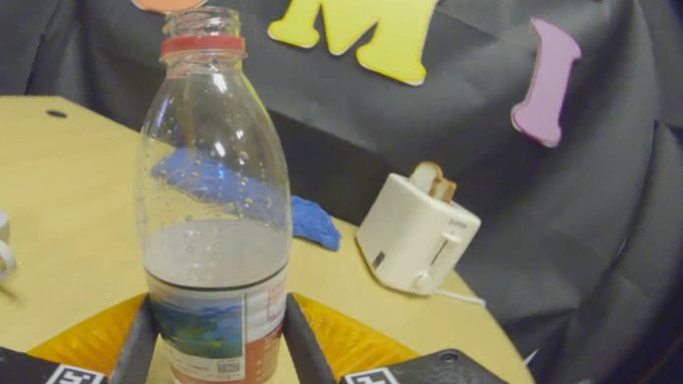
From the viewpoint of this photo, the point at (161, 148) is 88 mm away.
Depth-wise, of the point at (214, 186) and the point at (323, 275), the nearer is the point at (214, 186).
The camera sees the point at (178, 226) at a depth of 91 mm.
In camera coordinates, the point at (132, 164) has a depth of 484 mm.
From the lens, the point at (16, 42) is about 483 mm away.
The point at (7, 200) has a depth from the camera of 204 mm.
